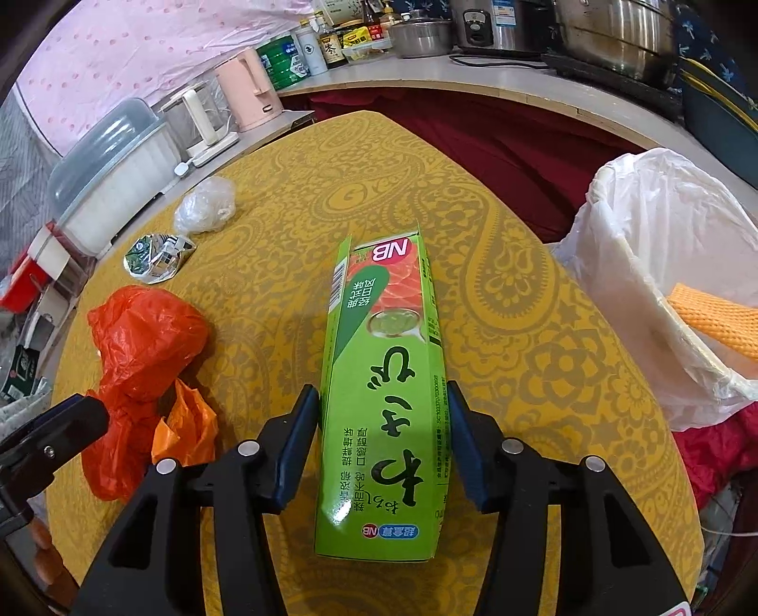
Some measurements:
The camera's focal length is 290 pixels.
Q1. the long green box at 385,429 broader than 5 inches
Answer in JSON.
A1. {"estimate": false}

